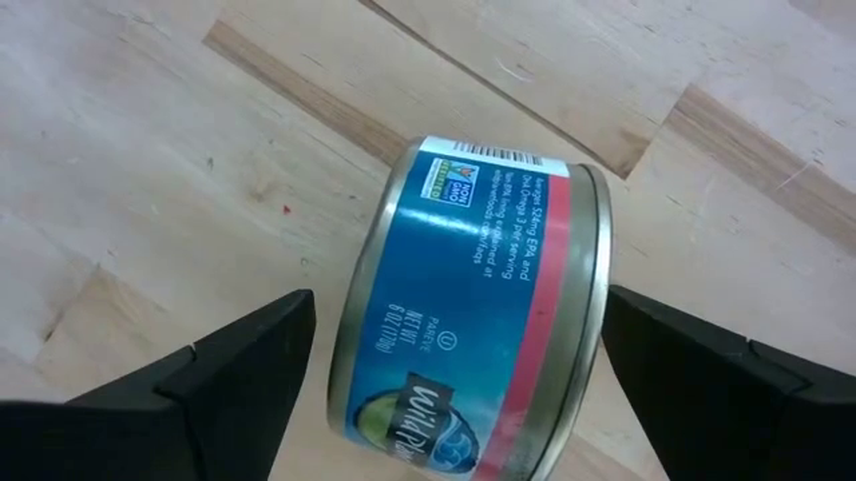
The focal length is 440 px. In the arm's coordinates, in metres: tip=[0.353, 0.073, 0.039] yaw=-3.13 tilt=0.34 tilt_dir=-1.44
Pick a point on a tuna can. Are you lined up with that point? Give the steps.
Tuna can: at (476, 301)
Spot straight below the gripper: (468, 312)
Offset right in the picture ≈ 0.000 m
Offset up in the picture ≈ 0.007 m
Picture right, in the arm's axes = (cos(yaw), sin(yaw)) = (cos(-3.13), sin(-3.13)) = (-1.000, -0.012)
Picture up, in the arm's axes = (-sin(yaw), cos(yaw)) = (0.012, -1.000)
Move = offset right * picture right + offset up * picture up = 0.000 * (-1.000, -0.012) + 0.007 * (0.012, -1.000) = (0.000, -0.007) m
New position = tip + move = (0.353, 0.073) + (0.000, -0.007) = (0.353, 0.066) m
Distance to move = sqrt(0.000^2 + (-0.007)^2) = 0.007 m
Lined up (within 0.02 m)? 0.007 < 0.02, so yes
